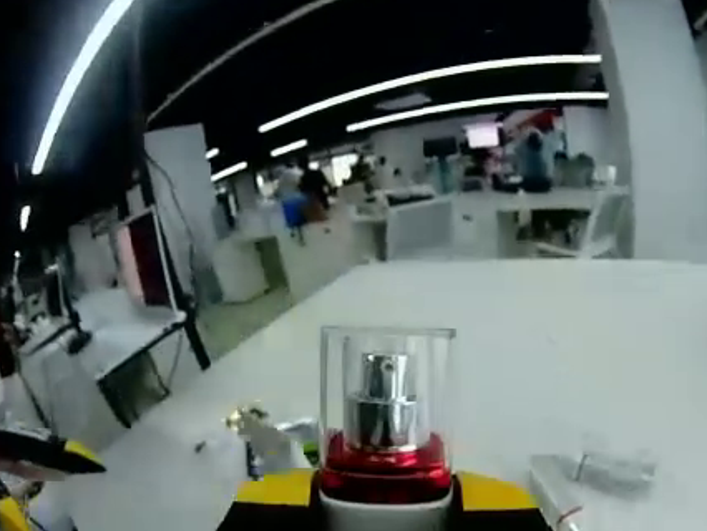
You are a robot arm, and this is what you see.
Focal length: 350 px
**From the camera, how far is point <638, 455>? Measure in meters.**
0.249

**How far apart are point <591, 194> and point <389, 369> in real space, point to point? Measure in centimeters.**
306.2

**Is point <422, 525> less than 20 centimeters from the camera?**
Yes

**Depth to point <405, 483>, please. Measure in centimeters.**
7.5

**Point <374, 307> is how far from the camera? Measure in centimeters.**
87.8

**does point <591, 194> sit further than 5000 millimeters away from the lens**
No

